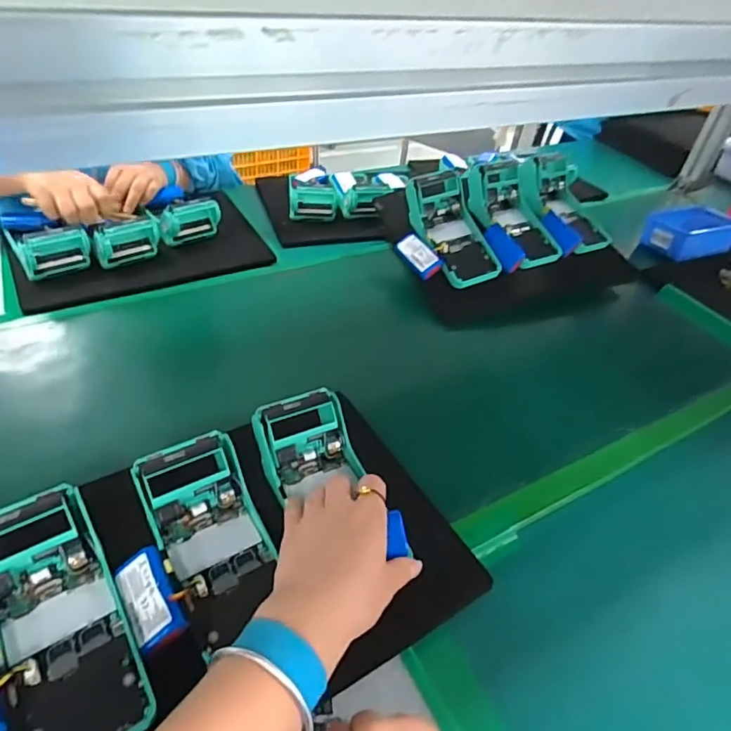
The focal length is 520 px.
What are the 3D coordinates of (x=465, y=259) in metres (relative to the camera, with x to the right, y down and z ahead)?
(0.142, -0.150, 0.737)

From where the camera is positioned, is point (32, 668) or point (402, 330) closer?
point (32, 668)

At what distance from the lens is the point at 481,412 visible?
60.5 centimetres

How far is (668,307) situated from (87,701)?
0.856 m

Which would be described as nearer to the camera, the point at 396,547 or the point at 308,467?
the point at 396,547

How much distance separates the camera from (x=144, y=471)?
394 millimetres

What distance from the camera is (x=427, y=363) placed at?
65.7 cm

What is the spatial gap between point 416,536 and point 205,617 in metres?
0.178

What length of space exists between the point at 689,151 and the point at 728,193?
0.133m

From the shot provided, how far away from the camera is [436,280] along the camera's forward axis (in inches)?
28.35

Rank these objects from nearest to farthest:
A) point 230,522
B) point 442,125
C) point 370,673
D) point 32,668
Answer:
point 442,125
point 32,668
point 370,673
point 230,522

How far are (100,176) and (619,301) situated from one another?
846 millimetres

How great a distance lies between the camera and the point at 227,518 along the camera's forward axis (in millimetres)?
431

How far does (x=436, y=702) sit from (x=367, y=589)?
0.128 metres

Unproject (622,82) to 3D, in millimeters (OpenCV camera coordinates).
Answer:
(140, -154, 283)

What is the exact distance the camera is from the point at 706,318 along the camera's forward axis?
77.3 centimetres

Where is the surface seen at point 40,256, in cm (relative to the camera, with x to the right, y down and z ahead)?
(-41.1, -13.7, 65.9)

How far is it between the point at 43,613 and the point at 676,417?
643 millimetres

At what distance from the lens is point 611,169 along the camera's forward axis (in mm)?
1319

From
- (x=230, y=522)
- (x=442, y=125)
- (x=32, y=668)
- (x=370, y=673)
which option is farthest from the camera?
(x=230, y=522)

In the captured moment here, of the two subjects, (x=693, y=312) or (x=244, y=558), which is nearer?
(x=244, y=558)

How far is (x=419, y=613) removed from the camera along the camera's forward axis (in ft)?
1.347

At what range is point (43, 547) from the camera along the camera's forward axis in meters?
0.360
